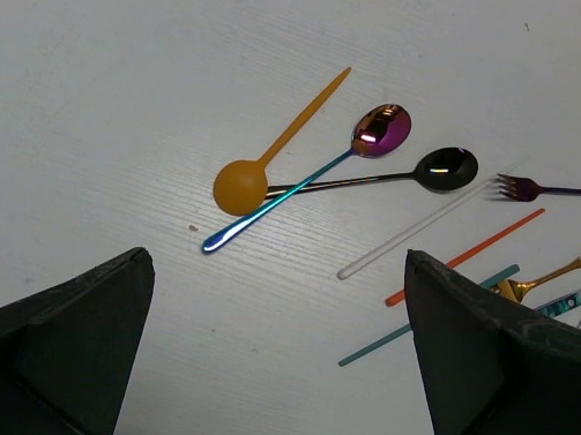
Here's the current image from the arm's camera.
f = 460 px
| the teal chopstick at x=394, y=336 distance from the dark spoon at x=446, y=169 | 15.0 cm |
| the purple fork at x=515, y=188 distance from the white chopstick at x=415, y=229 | 11.4 cm |
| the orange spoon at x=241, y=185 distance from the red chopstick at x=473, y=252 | 21.5 cm |
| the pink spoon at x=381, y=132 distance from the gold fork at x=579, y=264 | 23.6 cm |
